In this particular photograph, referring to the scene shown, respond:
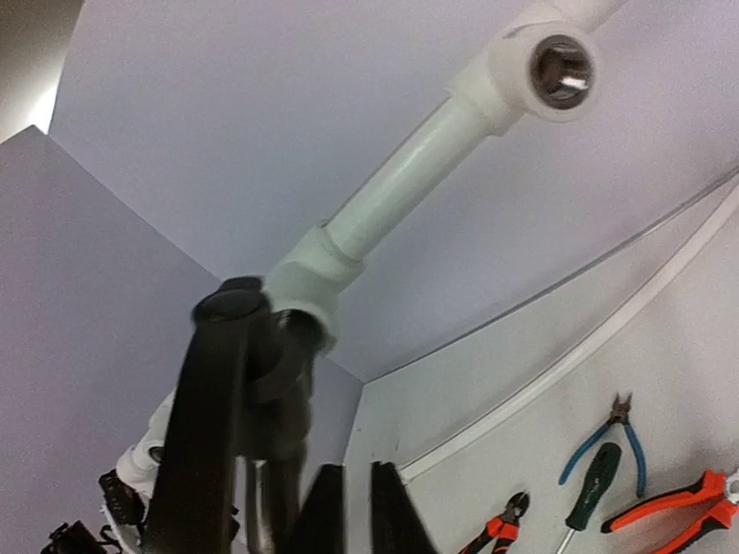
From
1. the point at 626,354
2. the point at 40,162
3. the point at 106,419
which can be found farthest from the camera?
the point at 40,162

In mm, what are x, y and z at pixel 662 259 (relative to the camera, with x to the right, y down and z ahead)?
(408, -25, 433)

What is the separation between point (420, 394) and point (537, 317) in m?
0.25

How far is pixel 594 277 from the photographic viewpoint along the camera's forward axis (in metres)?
0.53

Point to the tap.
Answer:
(237, 392)

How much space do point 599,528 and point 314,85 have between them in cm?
63.1

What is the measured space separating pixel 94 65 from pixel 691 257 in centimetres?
97.7

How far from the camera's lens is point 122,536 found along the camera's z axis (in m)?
0.27

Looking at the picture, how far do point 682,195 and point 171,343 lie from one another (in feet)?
2.91

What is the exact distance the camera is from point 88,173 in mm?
679

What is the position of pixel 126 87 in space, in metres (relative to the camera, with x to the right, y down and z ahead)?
(-0.401, -0.325, 0.542)

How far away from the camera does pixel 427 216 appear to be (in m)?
0.59

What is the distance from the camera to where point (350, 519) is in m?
0.60

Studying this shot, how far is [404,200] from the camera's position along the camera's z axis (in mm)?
172

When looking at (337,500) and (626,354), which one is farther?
(626,354)

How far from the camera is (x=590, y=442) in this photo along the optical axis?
1.224ft

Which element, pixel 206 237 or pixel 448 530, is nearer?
pixel 448 530

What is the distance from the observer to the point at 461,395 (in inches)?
24.14
